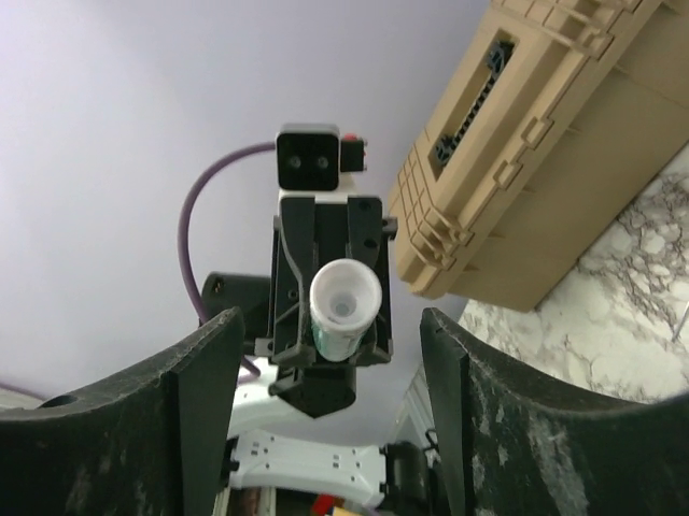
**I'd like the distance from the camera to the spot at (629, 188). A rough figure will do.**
About 48 cm

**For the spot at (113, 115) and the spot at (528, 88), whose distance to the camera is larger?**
The spot at (113, 115)

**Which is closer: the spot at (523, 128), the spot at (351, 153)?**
The spot at (351, 153)

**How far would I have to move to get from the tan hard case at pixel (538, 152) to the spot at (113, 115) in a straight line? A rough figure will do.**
About 62 cm

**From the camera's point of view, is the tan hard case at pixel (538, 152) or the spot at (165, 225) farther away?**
The spot at (165, 225)

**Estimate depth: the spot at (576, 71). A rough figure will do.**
About 37 cm

